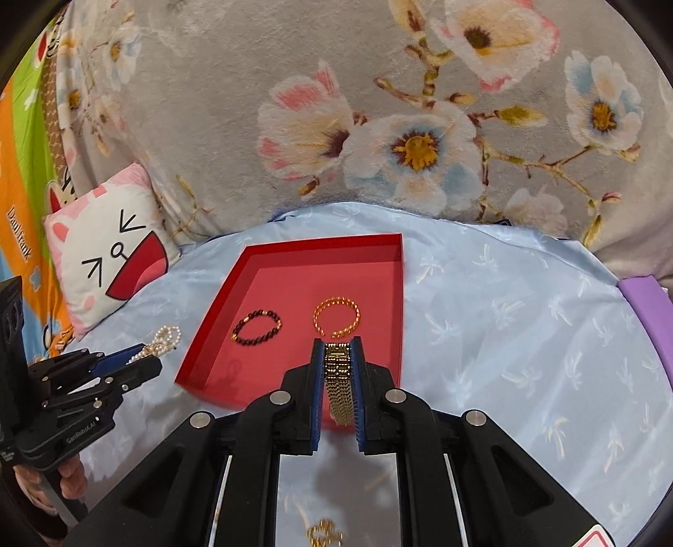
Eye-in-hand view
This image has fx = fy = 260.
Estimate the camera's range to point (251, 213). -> Roughly 512 mm from the viewpoint.
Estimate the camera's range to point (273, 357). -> Roughly 298 mm from the viewpoint.
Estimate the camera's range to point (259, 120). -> Roughly 339 mm from the viewpoint.
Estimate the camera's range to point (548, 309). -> Roughly 252 mm from the viewpoint.
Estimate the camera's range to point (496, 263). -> Roughly 310 mm from the viewpoint.
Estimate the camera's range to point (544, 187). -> Roughly 286 mm from the viewpoint.
